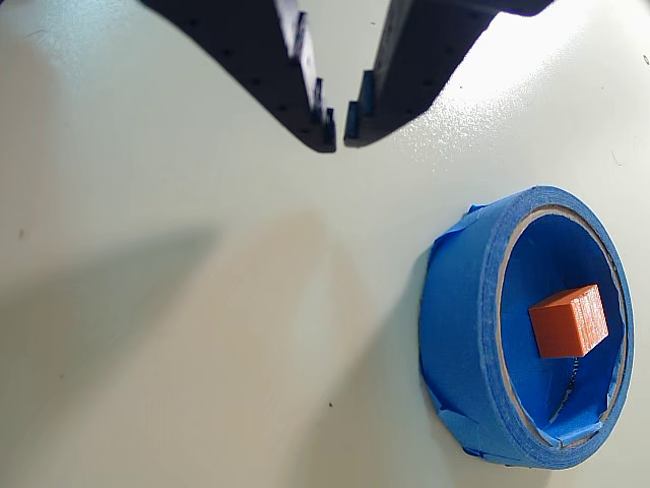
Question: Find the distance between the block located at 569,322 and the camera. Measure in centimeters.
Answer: approx. 17.9 centimeters

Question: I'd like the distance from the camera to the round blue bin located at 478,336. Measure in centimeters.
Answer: approx. 15.8 centimeters

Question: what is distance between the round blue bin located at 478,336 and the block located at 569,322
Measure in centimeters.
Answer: approx. 3.0 centimeters

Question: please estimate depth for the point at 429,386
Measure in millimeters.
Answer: approx. 169 millimeters

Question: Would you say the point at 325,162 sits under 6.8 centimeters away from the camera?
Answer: nope

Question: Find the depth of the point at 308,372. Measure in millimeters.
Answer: approx. 151 millimeters

